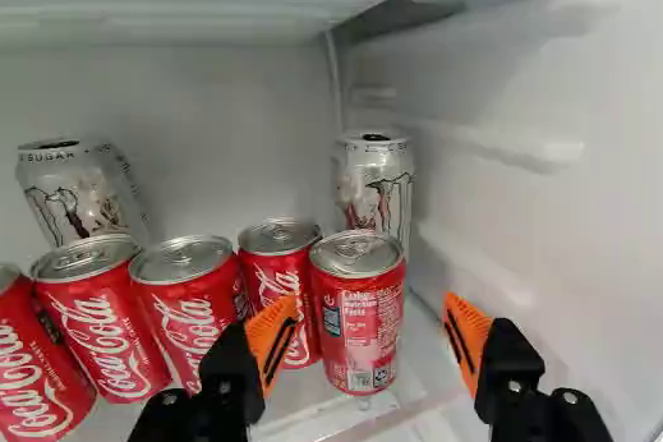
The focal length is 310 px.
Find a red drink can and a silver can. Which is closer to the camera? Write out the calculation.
Red drink can: at (358, 318), depth ~ 17.6 cm
Silver can: at (377, 190), depth ~ 21.7 cm
Compare the depths: 17.6 < 21.7
Answer: red drink can
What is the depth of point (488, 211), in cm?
19.3
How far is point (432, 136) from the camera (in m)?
0.228
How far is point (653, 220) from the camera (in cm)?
11.8
